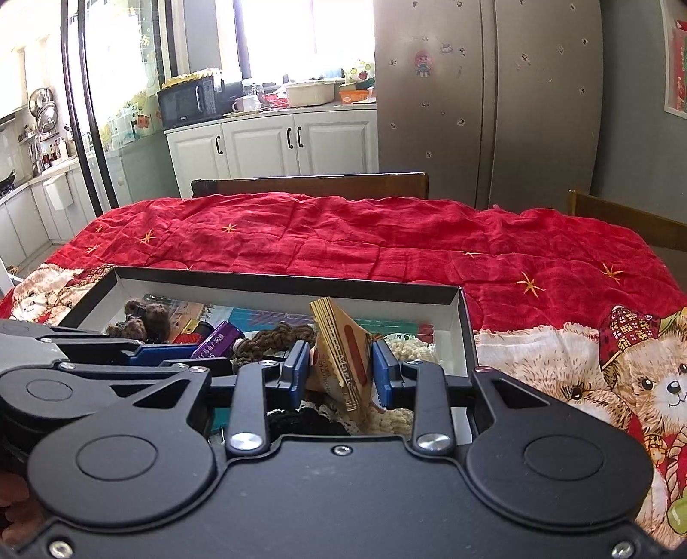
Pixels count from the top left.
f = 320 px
<question>Okay, how far behind the spot at pixel (522, 282) does the spot at pixel (405, 151) sit?</question>
<answer>88.8 cm.</answer>
<question>How far off is the spot at pixel (116, 167) from the spot at pixel (522, 282)?</question>
<answer>207.5 cm.</answer>
<question>At what distance from the camera does the spot at pixel (543, 345) appear?</question>
<answer>19.8 cm.</answer>
<question>Along the viewing direction, how far away is the spot at pixel (415, 181)?</question>
<answer>47.4 cm.</answer>
<question>Determine whether the spot at pixel (527, 316) or the spot at pixel (116, 167) is closer to the camera.</question>
<answer>The spot at pixel (527, 316).</answer>
<question>How much distance separates the camera from the spot at pixel (558, 340)?</question>
<answer>19.6 cm.</answer>
